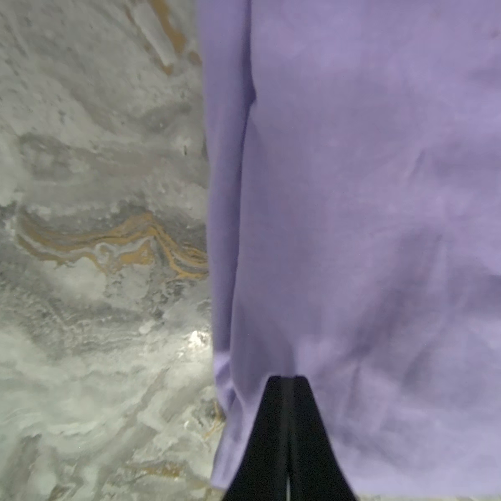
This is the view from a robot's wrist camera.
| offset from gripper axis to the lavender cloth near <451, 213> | Right: 52 millimeters, then up: 53 millimeters |
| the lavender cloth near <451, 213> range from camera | 90 millimeters |
